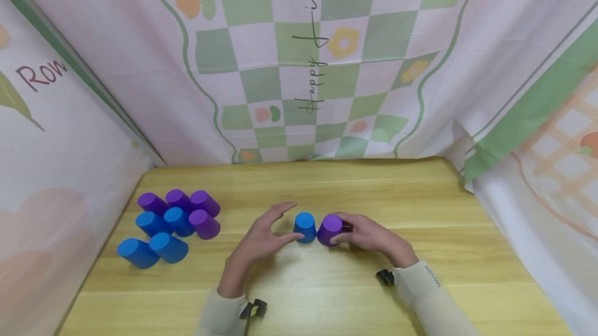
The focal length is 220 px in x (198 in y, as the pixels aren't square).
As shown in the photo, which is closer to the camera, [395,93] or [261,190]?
[395,93]

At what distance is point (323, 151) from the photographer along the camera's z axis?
712 mm

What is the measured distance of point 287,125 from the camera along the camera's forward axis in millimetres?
604

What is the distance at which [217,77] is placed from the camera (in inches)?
19.07

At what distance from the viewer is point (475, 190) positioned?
0.623 m

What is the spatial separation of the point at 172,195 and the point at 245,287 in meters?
0.311

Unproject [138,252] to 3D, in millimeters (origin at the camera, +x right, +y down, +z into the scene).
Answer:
(-336, 210, 501)

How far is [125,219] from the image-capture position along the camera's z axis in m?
0.630

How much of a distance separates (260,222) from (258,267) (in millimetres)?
164

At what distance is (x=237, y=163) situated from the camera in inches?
30.53

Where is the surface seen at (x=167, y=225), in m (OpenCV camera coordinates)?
(-0.290, 0.154, 0.539)

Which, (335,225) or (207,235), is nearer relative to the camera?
(335,225)

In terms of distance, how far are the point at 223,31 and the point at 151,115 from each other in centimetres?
32.4

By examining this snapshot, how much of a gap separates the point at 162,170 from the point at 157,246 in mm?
365

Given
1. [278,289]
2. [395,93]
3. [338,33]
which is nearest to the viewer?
[338,33]

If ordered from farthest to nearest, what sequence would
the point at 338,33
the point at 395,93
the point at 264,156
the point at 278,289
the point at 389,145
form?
the point at 264,156 → the point at 389,145 → the point at 395,93 → the point at 278,289 → the point at 338,33

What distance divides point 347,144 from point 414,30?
1.110ft

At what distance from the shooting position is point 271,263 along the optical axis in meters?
0.531

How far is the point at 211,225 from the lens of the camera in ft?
1.851

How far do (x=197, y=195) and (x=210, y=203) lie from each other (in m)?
0.040

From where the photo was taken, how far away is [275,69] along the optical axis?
474mm

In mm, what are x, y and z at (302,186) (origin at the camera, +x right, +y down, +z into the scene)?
(43, 61, 671)
